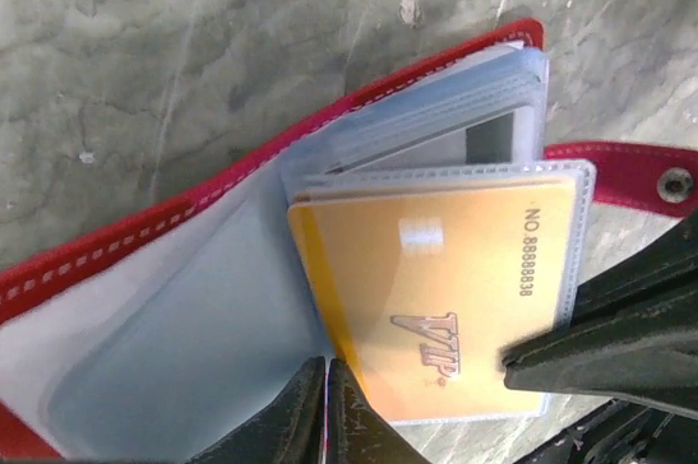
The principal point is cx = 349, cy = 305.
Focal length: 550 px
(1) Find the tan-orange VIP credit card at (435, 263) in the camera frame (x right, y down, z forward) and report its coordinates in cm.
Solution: [1.9, -0.9, 12.0]
